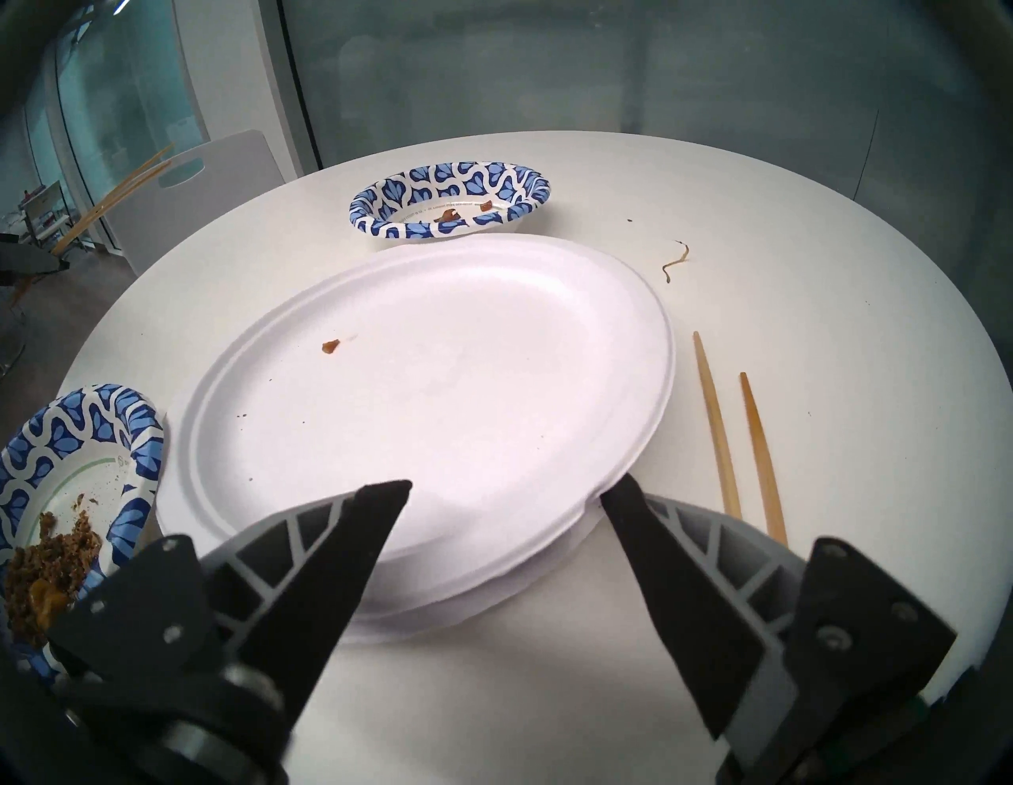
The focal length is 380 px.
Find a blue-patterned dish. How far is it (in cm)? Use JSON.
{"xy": [402, 205], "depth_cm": 38.8}
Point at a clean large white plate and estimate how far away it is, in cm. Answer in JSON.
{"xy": [501, 369], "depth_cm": 20.7}
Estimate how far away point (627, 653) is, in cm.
12.1
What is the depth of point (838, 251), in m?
0.310
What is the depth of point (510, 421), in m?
0.181
